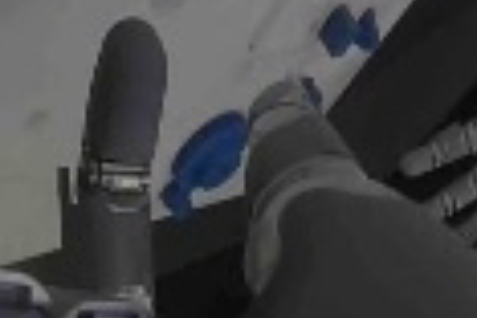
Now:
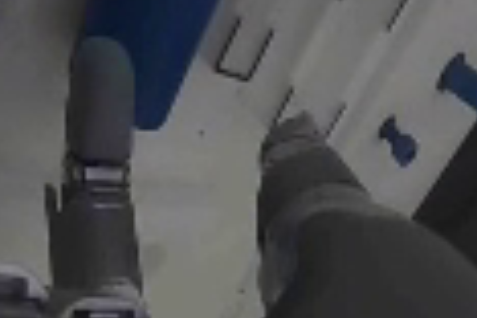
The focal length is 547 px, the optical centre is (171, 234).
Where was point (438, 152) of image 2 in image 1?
out of view
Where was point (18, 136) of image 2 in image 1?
out of view
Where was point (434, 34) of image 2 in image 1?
out of view
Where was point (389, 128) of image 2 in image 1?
out of view
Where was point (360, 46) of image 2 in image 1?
out of view
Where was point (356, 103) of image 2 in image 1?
out of view
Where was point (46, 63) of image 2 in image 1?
out of view
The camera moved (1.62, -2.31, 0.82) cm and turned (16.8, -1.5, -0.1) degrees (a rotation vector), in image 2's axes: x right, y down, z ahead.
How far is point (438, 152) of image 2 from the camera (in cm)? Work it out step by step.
Match in image 1: out of view, so can't triangulate
Estimated depth ≈ 35.1 cm
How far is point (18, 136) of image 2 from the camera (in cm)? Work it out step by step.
Match in image 1: out of view, so can't triangulate
Estimated depth ≈ 17.3 cm
